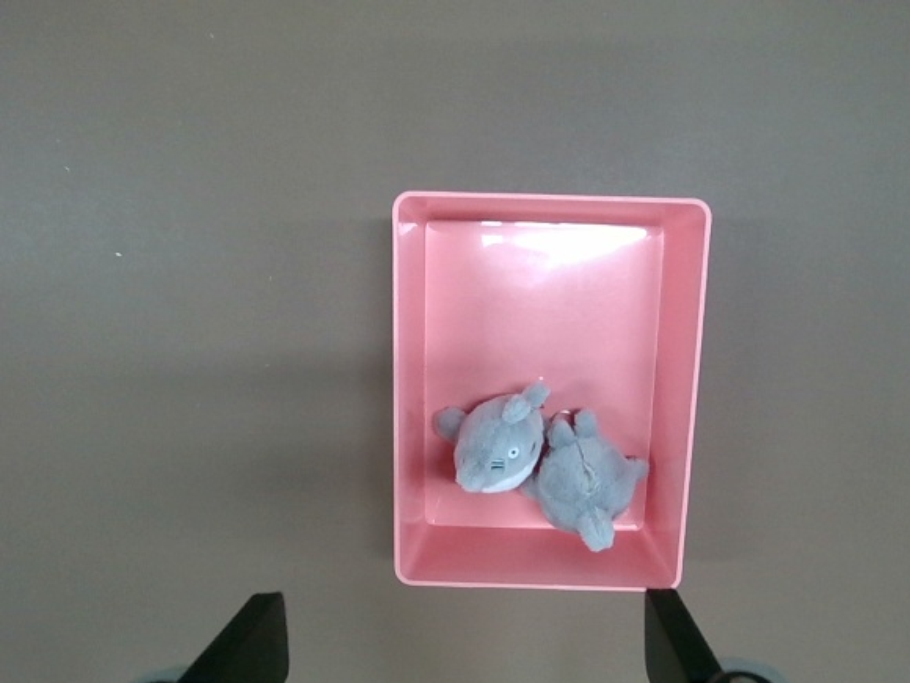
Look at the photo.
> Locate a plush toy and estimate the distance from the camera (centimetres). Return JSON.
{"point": [534, 457], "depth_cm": 53.3}
